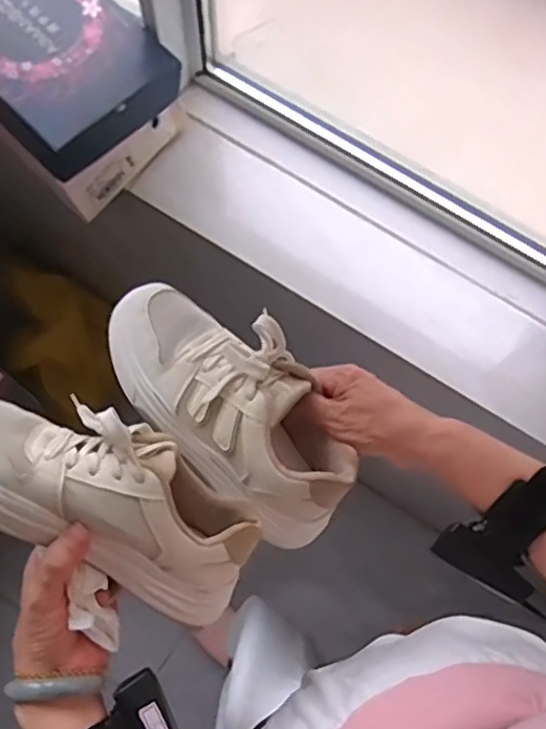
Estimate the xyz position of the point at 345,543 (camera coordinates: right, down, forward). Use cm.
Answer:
(14.6, 37.1, 129.5)

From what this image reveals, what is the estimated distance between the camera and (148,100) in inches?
28.61

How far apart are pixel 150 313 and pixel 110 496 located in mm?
177

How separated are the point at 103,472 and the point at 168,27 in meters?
0.550

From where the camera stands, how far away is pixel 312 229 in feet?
2.642

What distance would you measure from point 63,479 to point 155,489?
0.202 ft

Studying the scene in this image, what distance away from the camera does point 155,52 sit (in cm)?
73.4

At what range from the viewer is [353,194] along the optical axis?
2.647 feet

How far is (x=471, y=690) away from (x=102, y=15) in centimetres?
74.7

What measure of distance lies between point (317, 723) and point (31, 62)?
0.703 meters

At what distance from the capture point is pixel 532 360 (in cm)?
77.0

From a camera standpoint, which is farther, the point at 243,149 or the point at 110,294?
the point at 110,294

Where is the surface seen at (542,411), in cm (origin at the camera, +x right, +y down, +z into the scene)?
(29.6, 5.8, 75.3)

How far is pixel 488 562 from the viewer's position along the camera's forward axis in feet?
1.539

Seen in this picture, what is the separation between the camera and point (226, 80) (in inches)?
32.84

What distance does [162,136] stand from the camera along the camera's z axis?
31.60 inches

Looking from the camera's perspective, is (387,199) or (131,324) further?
(387,199)

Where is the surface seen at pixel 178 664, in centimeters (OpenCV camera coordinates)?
(-18.3, 58.9, 116.9)

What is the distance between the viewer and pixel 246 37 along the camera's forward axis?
2.914 ft

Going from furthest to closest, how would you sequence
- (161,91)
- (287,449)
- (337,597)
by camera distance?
(337,597)
(161,91)
(287,449)

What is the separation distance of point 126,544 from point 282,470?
131 millimetres

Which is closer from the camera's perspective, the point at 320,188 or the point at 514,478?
the point at 514,478

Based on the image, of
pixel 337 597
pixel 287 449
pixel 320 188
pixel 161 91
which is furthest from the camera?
pixel 337 597
